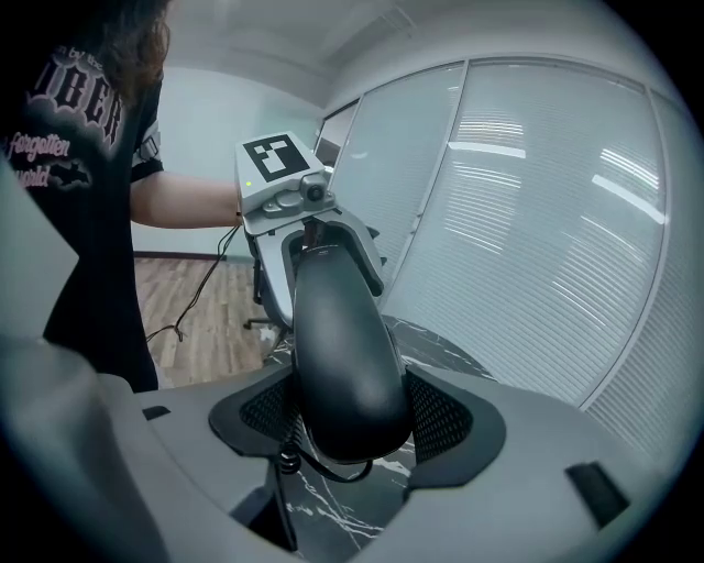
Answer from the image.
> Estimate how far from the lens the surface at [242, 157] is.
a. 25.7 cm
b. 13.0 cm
b
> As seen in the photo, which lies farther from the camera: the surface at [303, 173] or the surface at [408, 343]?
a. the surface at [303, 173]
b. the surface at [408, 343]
b
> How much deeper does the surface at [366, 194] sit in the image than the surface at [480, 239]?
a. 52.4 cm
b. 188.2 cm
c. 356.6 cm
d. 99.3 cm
a
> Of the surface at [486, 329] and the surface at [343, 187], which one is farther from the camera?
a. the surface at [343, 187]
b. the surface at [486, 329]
a
